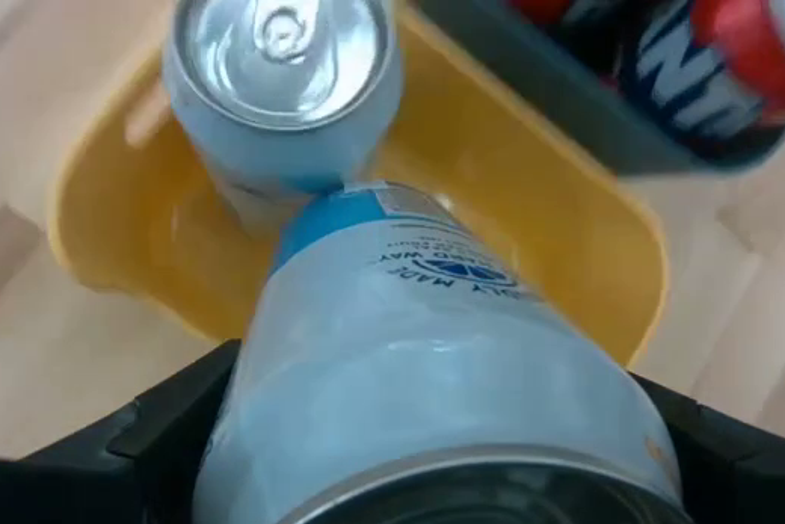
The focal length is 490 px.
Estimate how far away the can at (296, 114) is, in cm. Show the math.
Actual size ≈ 5.7 cm
Opposite edges: (175, 114), (394, 114)
Apparent size = 394 − 175 = 219 px
Distance = focal length × actual size / apparent size = 490 × 5.7 / 219 = 12.8 cm
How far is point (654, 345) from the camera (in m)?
0.278
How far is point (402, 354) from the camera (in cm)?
6.7
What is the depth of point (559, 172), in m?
0.195
